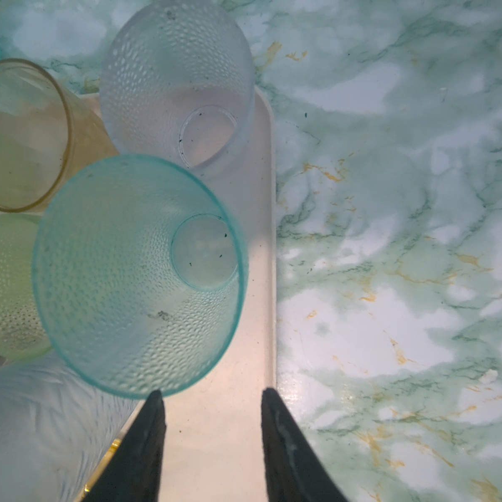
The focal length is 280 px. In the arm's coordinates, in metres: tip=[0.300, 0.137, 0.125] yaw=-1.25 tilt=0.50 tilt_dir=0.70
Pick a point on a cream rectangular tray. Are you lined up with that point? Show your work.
Cream rectangular tray: at (213, 467)
Where the gripper would land: (238, 315)
Error right in the picture ≈ -0.020 m
Error up in the picture ≈ -0.109 m
Picture right, in the arm's axes = (cos(yaw), sin(yaw)) = (cos(-1.25), sin(-1.25)) = (0.315, -0.949)
Picture up, in the arm's axes = (-sin(yaw), cos(yaw)) = (0.949, 0.315)
Move = error right × picture right + error up × picture up = -0.020 × (0.315, -0.949) + (-0.109) × (0.949, 0.315) = (-0.110, -0.015) m
Target = tip + move = (0.300, 0.137) + (-0.110, -0.015) = (0.190, 0.122) m
Length of the move = √((-0.110)² + (-0.015)²) = 0.111 m
Lined up (within 0.02 m)? 0.111 ≥ 0.02, so no
